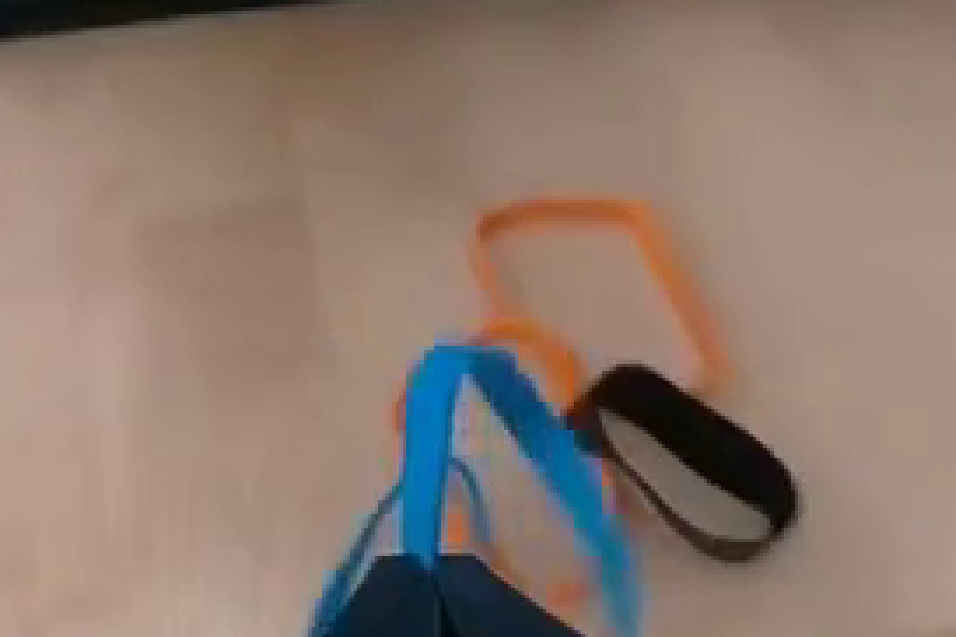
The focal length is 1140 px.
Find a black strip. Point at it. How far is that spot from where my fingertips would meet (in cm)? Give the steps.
Where the fingertips would meet: at (436, 626), depth ~ 11.0 cm
Black strip: at (723, 453), depth ~ 24.7 cm
Forward = object depth - fingertip depth = 24.7 - 11.0 = 13.7 cm
Right of the fingertips ~ 7.5 cm
Down from the fingertips ~ -1.4 cm
Distance = sqrt(forward**2 + right**2 + down**2) = sqrt(13.7**2 + 7.5**2 + (-1.4)**2) = 15.7 cm
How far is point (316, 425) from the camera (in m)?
0.267
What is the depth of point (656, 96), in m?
0.305
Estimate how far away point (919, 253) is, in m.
0.283
